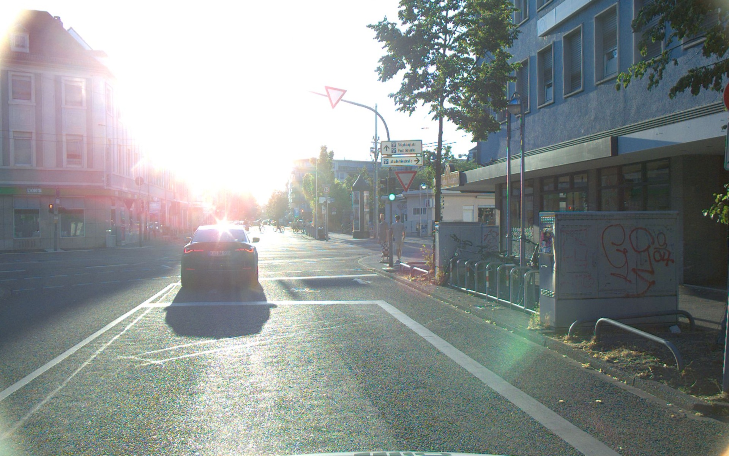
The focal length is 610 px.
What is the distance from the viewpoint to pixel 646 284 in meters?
9.08

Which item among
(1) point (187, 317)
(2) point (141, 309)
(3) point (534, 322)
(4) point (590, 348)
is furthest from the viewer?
(2) point (141, 309)

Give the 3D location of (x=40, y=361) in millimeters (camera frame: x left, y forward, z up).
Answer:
(3846, 7145, -1520)

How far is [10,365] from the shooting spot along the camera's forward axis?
682cm

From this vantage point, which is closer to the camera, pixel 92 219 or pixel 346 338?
pixel 346 338

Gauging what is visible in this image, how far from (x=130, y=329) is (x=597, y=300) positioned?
6.89 metres

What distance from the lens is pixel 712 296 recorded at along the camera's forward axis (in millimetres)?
11656

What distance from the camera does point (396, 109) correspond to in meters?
16.2

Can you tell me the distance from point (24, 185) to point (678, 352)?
40302 millimetres

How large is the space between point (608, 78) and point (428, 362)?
39.6 ft

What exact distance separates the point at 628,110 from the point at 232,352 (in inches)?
481

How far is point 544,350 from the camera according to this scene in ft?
25.2

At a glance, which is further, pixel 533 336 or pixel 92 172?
pixel 92 172

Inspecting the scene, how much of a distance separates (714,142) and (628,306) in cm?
431

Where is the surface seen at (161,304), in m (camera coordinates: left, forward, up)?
(4.10, 11.99, -1.50)

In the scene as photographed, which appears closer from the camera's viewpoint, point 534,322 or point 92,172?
point 534,322

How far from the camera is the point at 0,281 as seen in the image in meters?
18.7

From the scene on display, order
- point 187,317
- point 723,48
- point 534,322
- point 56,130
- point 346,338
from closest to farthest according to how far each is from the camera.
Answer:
point 723,48 < point 346,338 < point 534,322 < point 187,317 < point 56,130

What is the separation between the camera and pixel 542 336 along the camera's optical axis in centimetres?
833

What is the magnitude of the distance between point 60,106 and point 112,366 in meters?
37.7

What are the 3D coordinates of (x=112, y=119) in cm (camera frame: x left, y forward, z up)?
(1802, 4277, 696)

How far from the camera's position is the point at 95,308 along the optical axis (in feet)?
38.1

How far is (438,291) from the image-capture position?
45.1 feet
